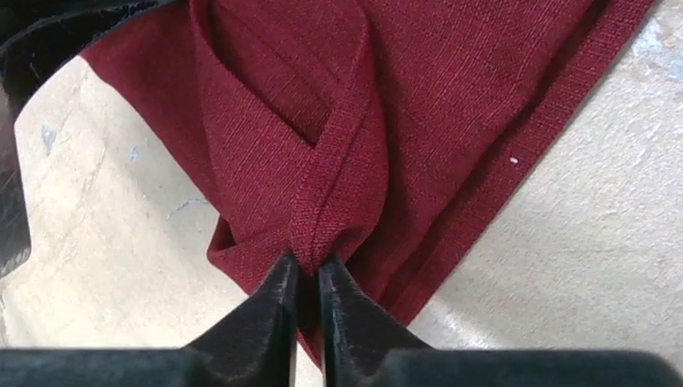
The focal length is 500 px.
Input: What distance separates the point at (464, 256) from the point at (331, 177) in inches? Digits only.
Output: 2.1
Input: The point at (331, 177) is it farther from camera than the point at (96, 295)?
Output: Nope.
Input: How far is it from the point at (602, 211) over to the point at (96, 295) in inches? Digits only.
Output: 10.2
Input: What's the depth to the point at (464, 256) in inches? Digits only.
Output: 6.4
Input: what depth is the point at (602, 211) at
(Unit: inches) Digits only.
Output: 5.6
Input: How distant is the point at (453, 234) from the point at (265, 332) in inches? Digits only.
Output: 3.6
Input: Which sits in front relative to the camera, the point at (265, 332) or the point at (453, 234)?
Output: point at (265, 332)
